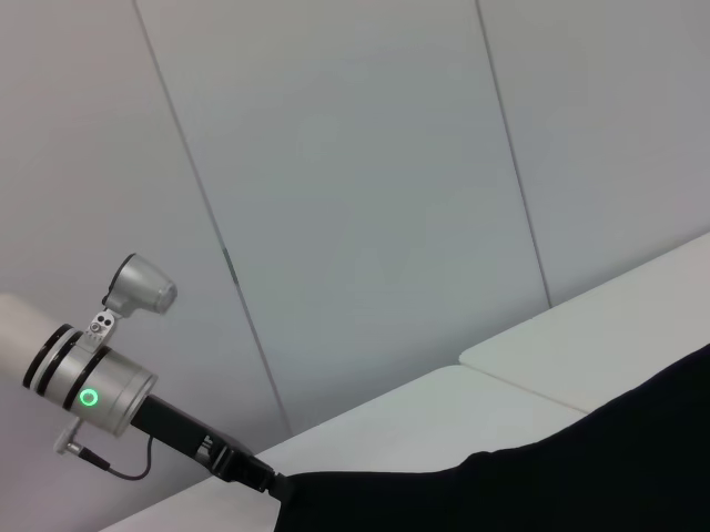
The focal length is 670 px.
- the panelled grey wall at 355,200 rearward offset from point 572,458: 11 inches
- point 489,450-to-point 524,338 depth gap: 9 inches
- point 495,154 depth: 35 inches
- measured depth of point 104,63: 28 inches
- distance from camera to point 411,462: 25 inches
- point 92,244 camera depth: 29 inches
